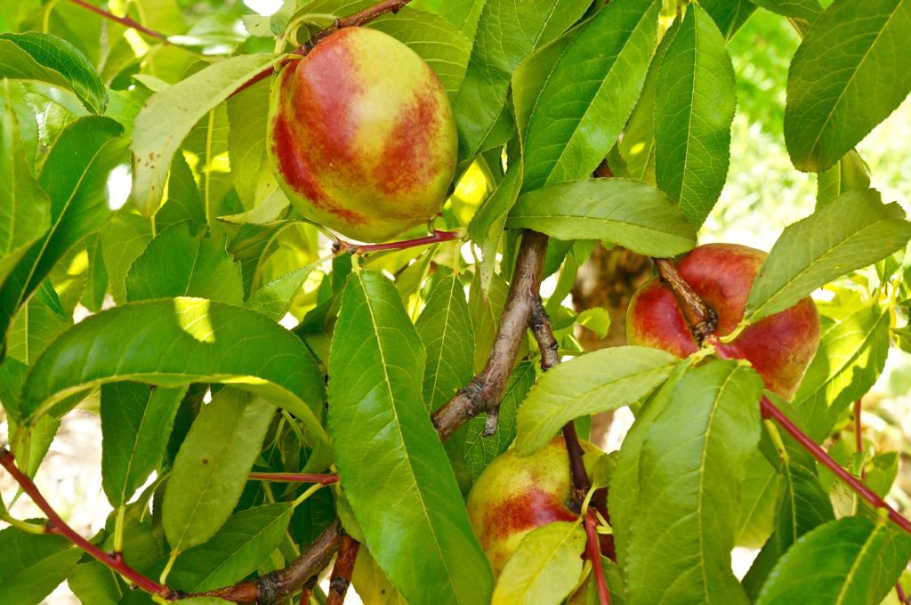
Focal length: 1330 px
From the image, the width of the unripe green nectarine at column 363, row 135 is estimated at 5.9 cm.
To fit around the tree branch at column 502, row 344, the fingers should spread 0.8 cm.
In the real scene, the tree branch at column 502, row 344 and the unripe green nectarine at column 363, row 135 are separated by 8.4 cm, point to point.
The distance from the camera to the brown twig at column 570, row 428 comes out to 44.6 cm.
